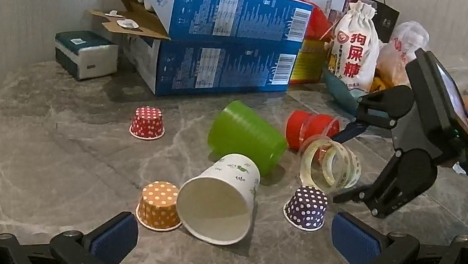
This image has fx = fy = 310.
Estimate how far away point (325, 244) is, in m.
0.316
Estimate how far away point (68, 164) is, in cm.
33.4
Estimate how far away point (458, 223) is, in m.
0.392
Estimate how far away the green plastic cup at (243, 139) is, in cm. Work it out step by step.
Actual size ≈ 9.3 cm
Endpoints: (216, 118), (275, 165)
Size in pixels = sqrt((275 - 216)^2 + (165 - 118)^2) = 75 px
Distance = focal length * actual size / size in pixels = 310 * 9.3 / 75 = 38.4 cm
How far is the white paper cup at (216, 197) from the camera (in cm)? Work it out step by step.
Actual size ≈ 6.8 cm
Endpoints: (179, 190), (253, 204)
Size in pixels = sqrt((253 - 179)^2 + (204 - 190)^2) = 75 px
Distance = focal length * actual size / size in pixels = 310 * 6.8 / 75 = 28.1 cm
